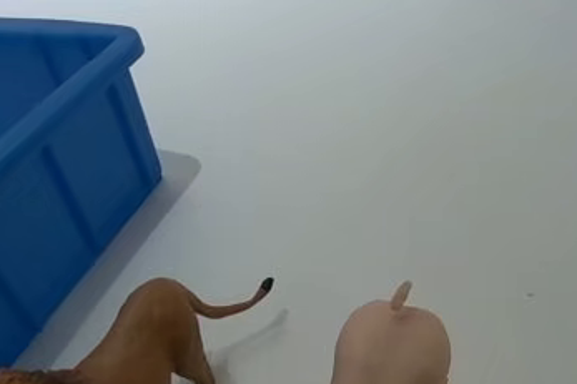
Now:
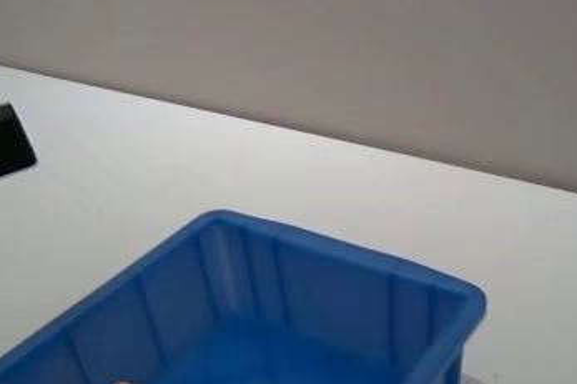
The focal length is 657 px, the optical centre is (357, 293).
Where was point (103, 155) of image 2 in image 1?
out of view
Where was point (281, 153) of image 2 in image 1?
out of view
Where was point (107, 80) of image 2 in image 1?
out of view
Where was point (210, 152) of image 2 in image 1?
out of view
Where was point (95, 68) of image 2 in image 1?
out of view
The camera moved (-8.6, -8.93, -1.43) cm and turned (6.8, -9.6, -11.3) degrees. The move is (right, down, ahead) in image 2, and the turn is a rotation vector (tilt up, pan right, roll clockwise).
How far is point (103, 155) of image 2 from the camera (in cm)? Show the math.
Match in image 1: out of view, so can't triangulate
Depth by eye ≈ 59.5 cm
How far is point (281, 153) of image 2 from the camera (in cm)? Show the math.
Match in image 1: out of view, so can't triangulate
Depth by eye ≈ 58.5 cm
